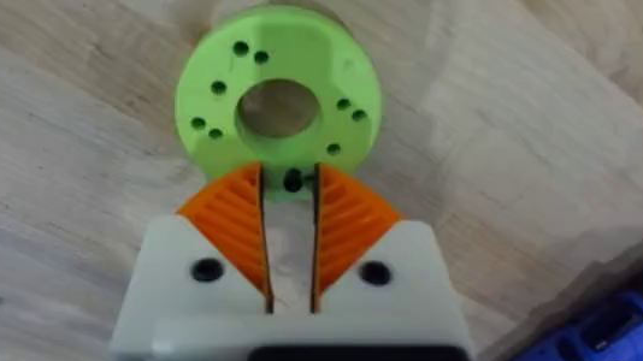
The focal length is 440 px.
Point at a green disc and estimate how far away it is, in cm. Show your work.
Pixel: (279, 42)
Edges: (186, 68), (375, 135)
Span in pixels = √((375 − 186)² + (135 − 68)²) = 201 px
Physical span ≈ 8.6 cm
Distance from the camera = focal length × physical span / span in pixels = 440 × 8.6 / 201 = 18.8 cm
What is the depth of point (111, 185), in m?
0.227
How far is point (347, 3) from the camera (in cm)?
18.2
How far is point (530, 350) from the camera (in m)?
0.282
